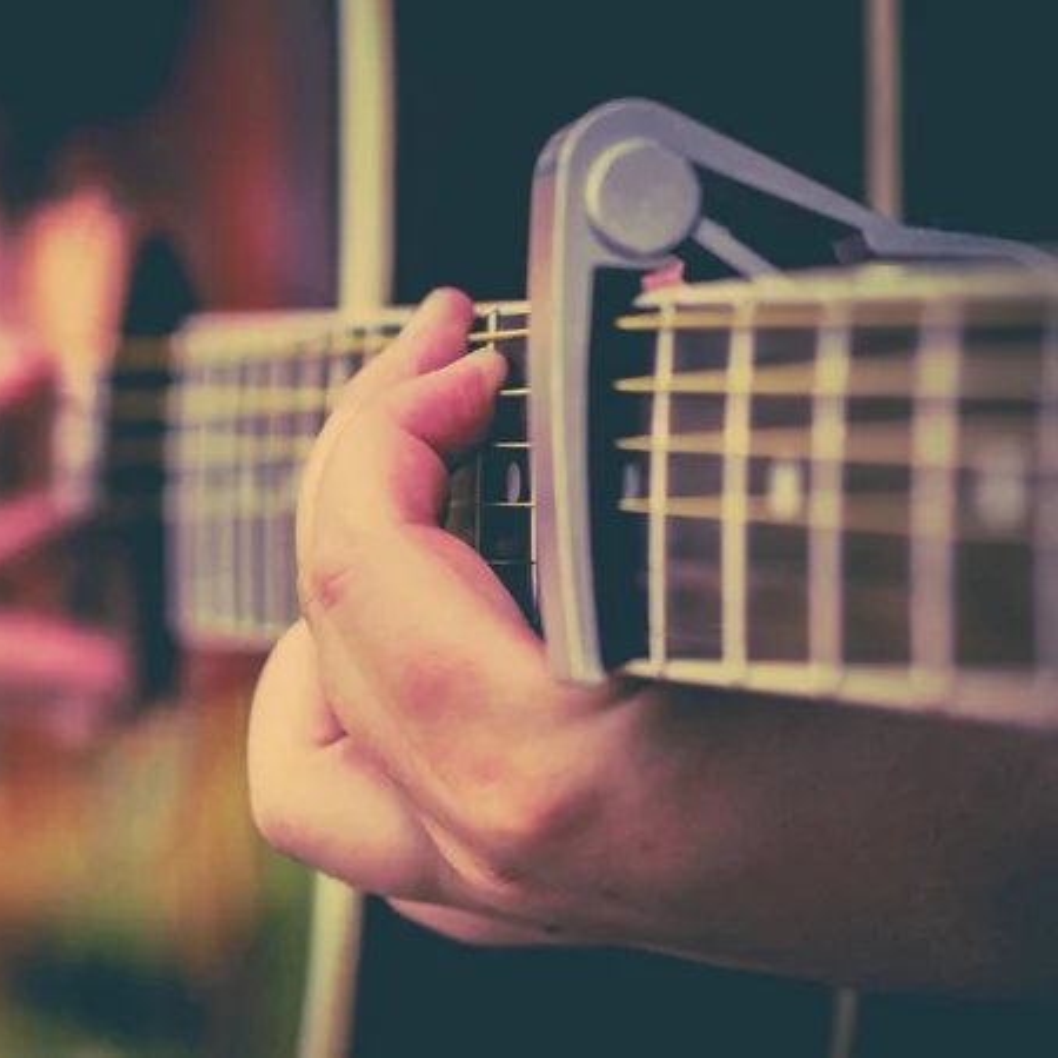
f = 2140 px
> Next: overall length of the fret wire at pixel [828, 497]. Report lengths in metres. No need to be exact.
Approximately 0.05 metres.
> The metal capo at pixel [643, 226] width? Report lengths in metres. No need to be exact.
It's about 0.07 metres across.
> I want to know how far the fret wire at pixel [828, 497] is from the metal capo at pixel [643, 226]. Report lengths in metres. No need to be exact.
~0.04 metres
